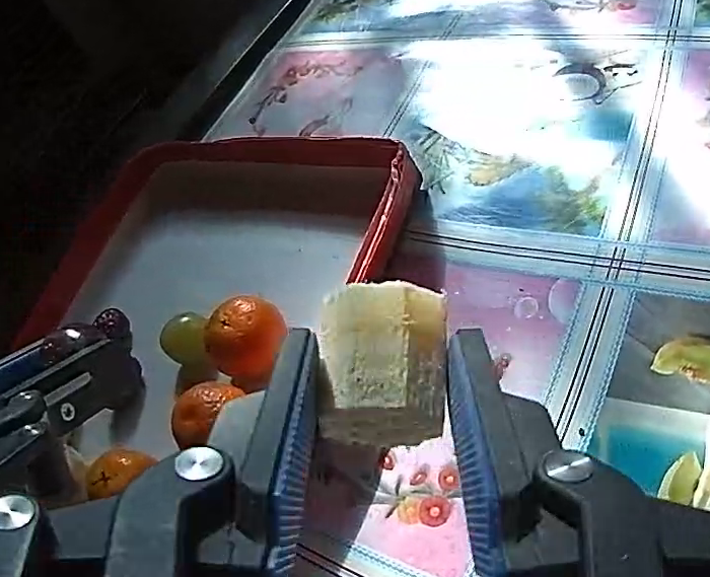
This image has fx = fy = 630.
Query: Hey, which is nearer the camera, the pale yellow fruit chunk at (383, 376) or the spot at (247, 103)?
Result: The pale yellow fruit chunk at (383, 376)
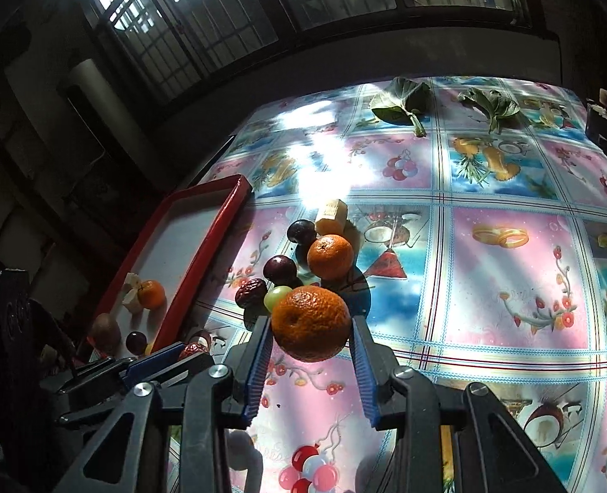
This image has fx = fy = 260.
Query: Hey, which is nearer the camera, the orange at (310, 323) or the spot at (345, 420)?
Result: The orange at (310, 323)
